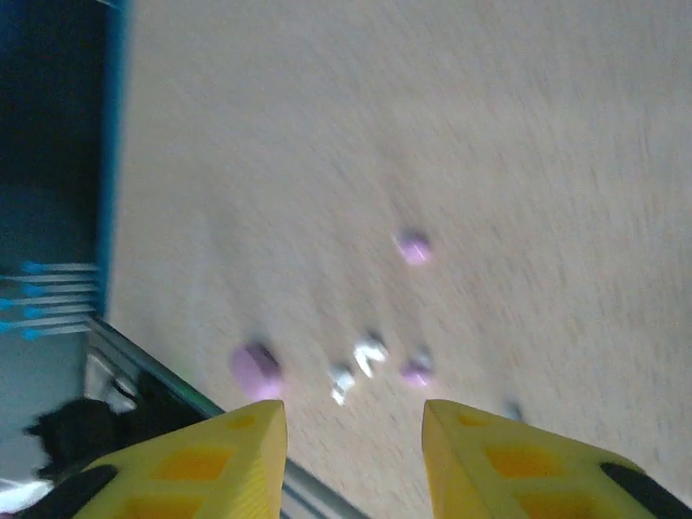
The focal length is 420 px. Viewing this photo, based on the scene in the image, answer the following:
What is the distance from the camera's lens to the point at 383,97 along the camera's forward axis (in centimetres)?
33.4

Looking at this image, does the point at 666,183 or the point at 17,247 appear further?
the point at 17,247

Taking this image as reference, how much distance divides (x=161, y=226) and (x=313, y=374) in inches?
12.59

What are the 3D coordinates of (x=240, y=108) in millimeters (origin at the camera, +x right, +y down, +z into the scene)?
(-115, -166, 452)

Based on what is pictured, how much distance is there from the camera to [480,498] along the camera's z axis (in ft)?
0.180

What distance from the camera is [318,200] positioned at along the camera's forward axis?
0.380 m

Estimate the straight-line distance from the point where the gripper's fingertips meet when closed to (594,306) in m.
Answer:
0.205

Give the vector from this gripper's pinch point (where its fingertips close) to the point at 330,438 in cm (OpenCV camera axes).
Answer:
(-1.7, 12.0, 28.1)

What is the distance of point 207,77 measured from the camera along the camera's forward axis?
492 millimetres

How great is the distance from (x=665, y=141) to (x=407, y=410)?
9.36 inches

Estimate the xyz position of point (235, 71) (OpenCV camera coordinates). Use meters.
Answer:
(-0.122, -0.209, 0.458)

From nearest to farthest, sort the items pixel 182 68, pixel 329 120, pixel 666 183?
pixel 666 183 → pixel 329 120 → pixel 182 68

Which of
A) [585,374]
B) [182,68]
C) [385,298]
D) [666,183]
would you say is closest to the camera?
[666,183]

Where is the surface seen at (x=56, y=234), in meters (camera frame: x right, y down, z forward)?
(-0.468, -0.048, 0.674)

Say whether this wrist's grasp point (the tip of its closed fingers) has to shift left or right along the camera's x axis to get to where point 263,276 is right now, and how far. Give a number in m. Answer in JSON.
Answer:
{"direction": "left", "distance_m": 0.087}

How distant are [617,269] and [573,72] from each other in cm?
11.8

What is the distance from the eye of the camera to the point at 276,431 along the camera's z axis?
0.269ft

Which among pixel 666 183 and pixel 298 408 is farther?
pixel 298 408

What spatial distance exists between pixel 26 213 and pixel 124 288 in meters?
0.189

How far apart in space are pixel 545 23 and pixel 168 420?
0.558 metres

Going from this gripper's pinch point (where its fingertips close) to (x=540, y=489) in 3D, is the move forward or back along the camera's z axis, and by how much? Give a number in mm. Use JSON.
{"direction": "back", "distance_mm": 36}

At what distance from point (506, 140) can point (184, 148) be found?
403 millimetres

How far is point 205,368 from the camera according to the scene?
500 millimetres

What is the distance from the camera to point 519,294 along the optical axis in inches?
10.57

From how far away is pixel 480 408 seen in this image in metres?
0.286

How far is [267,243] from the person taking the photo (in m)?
0.425

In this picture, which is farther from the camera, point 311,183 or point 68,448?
point 68,448
